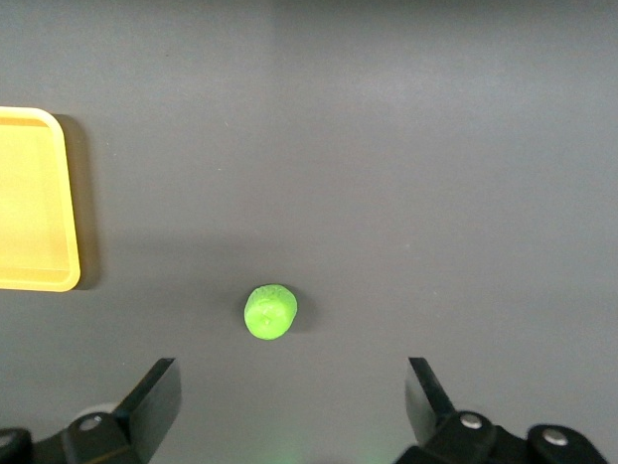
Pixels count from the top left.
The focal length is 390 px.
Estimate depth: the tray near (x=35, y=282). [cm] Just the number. 58.5
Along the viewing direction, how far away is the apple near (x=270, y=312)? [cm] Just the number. 52.8
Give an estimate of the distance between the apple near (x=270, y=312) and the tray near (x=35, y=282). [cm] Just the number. 37.3
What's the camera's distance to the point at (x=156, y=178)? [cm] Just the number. 55.6
